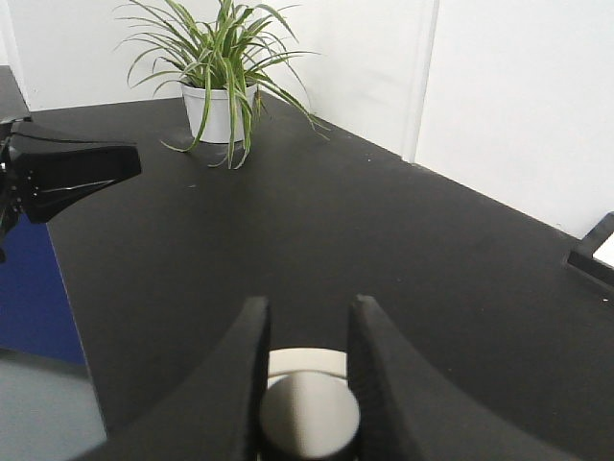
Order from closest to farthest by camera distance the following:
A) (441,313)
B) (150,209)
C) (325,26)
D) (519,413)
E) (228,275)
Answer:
(519,413)
(441,313)
(228,275)
(150,209)
(325,26)

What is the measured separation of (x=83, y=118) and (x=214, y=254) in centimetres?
77.3

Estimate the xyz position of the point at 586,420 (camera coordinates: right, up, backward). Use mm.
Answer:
(275, -204, -470)

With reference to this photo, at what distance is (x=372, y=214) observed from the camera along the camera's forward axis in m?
0.841

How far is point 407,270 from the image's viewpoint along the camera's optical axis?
2.263 ft

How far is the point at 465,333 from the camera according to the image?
575 mm

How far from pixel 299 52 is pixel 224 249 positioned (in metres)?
0.819

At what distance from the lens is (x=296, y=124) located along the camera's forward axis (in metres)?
1.286

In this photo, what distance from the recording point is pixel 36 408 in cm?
133.0

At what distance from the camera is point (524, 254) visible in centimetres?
74.3

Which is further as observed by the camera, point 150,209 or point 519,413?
point 150,209

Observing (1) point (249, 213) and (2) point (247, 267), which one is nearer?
(2) point (247, 267)

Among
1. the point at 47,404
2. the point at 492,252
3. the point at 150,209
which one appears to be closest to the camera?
the point at 492,252

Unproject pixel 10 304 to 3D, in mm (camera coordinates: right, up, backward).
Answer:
(-854, -256, -1340)

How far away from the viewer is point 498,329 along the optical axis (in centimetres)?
58.3

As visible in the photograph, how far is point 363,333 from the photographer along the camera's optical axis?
101 millimetres

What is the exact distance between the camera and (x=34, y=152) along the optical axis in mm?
284

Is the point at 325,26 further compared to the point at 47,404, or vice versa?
the point at 47,404

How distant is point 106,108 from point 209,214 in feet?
2.382

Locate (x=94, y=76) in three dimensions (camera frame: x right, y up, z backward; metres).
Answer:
(-0.606, 0.390, -1.324)

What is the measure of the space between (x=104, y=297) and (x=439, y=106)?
0.737 m

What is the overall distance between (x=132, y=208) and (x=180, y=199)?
0.084m

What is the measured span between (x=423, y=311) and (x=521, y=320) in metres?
0.122
